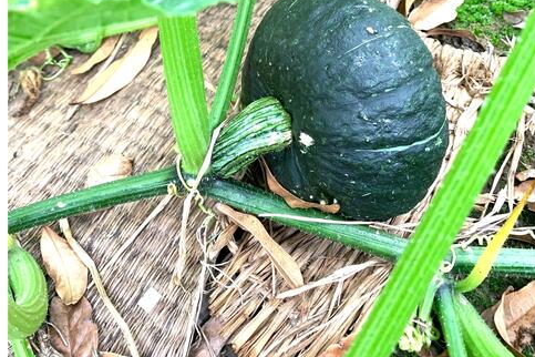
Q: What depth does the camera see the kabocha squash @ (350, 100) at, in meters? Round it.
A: About 0.77 m.
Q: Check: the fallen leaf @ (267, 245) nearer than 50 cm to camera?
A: Nope.
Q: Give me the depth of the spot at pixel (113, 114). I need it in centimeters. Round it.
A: About 92 cm.
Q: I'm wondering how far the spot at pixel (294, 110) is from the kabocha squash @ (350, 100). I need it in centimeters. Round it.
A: About 5 cm.
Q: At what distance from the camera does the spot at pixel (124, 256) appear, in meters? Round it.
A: About 0.83 m.
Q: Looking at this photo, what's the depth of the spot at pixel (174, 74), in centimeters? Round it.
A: About 73 cm.
